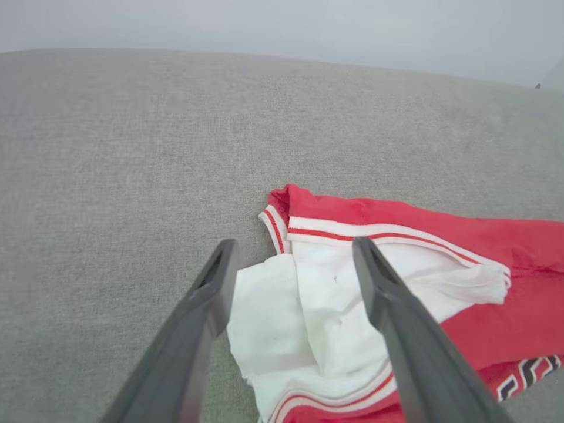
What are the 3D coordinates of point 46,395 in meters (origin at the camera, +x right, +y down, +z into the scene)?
(-0.129, 0.101, 0.159)

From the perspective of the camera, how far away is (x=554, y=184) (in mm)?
262

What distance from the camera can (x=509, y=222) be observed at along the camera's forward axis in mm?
216

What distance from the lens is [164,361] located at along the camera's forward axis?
0.061 meters

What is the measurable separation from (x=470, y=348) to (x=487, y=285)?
0.043 meters

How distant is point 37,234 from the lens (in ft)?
0.679

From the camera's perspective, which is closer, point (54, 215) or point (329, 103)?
point (54, 215)

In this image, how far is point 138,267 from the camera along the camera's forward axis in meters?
0.198

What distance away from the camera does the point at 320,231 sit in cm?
19.2

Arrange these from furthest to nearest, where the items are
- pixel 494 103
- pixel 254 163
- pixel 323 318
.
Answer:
pixel 494 103
pixel 254 163
pixel 323 318

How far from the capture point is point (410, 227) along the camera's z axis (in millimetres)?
199

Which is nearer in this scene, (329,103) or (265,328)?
(265,328)

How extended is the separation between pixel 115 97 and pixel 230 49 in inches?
9.90

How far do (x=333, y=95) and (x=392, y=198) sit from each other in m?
0.143

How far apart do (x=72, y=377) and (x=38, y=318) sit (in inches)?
1.72

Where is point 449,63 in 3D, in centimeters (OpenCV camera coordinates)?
(33.1, -29.4, 53.3)

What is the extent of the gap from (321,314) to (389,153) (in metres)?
0.170

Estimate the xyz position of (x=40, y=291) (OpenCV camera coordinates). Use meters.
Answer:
(-0.153, 0.051, 0.186)

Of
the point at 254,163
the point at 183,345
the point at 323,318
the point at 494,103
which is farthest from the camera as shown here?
the point at 494,103

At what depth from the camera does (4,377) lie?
0.162m

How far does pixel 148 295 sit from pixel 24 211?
0.121 m

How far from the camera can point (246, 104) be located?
293 mm
